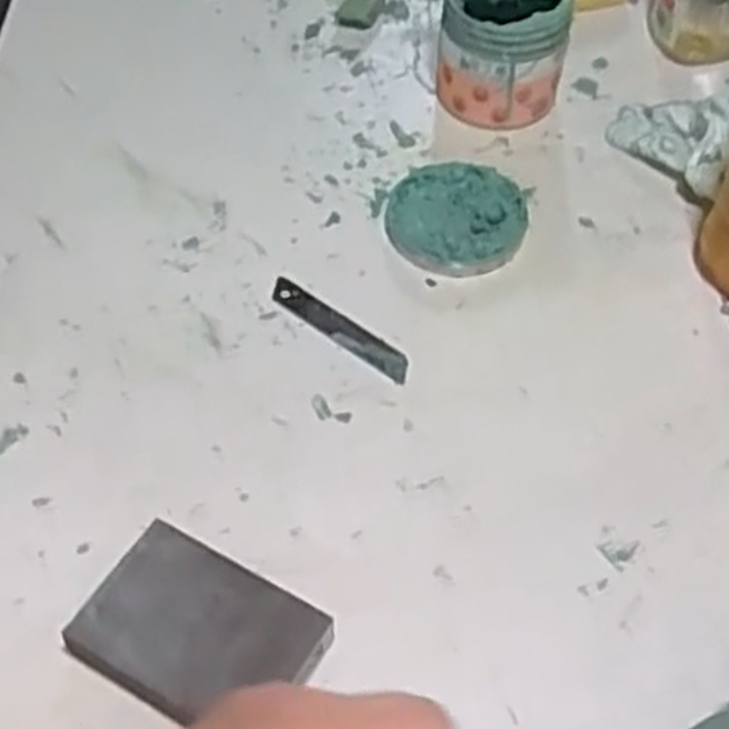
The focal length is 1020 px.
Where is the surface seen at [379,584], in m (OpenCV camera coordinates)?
(0.007, 0.106, 0.482)

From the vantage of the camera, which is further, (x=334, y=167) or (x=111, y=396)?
(x=334, y=167)

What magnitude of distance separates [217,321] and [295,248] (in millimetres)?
71

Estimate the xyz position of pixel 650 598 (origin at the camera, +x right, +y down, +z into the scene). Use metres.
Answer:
(0.137, 0.113, 0.478)

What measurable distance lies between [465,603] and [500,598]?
17 mm

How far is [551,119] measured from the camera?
0.699 m

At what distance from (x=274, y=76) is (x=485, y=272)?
0.746 ft

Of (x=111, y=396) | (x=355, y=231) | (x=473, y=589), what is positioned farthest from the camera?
(x=355, y=231)

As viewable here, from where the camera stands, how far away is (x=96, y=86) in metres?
0.705

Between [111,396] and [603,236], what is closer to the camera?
[111,396]

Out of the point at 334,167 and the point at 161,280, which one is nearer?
the point at 161,280

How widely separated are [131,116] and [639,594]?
1.465 ft

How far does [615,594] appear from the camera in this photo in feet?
1.571

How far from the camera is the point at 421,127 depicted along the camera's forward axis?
2.263 ft

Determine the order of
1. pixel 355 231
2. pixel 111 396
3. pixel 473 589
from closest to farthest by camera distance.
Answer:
pixel 473 589
pixel 111 396
pixel 355 231

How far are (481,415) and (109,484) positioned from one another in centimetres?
19.6

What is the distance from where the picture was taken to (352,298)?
593 mm

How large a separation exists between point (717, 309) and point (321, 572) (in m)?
0.283

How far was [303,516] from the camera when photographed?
0.503 m

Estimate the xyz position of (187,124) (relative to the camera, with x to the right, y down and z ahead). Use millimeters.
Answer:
(-116, -156, 689)

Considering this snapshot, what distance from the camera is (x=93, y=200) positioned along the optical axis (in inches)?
24.87

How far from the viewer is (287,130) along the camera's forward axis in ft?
2.233

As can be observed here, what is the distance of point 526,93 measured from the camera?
66.8 centimetres
